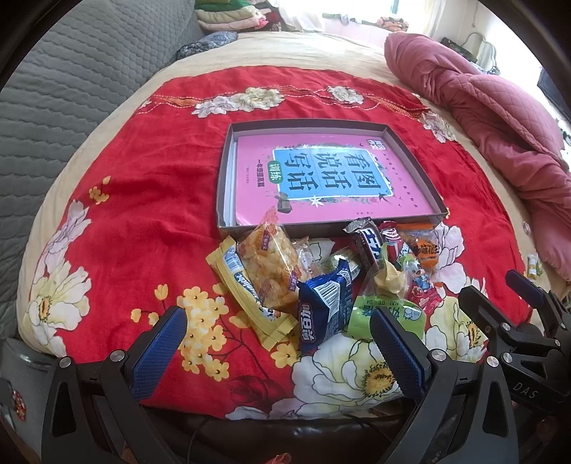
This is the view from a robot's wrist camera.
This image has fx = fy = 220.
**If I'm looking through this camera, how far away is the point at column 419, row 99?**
41.7 centimeters.

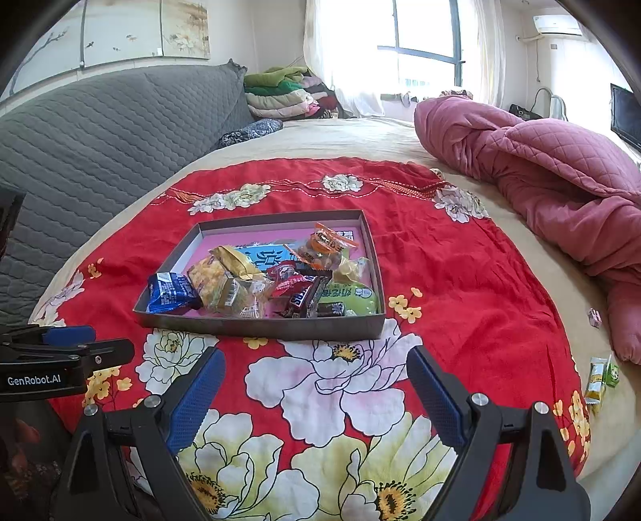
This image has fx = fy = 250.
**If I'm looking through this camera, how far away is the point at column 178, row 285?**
28.2 centimeters.

